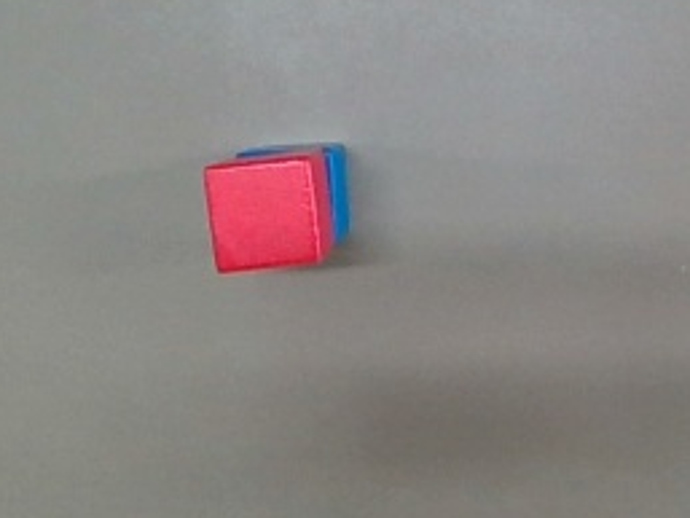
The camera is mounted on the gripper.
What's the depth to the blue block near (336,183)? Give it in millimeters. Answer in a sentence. In camera coordinates, the blue block near (336,183) has a depth of 529 millimeters.
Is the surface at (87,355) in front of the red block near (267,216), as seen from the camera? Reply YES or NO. NO.
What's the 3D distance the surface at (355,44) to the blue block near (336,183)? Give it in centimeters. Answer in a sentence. The surface at (355,44) and the blue block near (336,183) are 8.1 centimeters apart.
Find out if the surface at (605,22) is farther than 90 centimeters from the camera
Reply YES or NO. NO.
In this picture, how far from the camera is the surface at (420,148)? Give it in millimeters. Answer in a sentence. The camera sees the surface at (420,148) at a depth of 559 millimeters.
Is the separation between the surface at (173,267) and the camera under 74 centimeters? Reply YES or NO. YES.
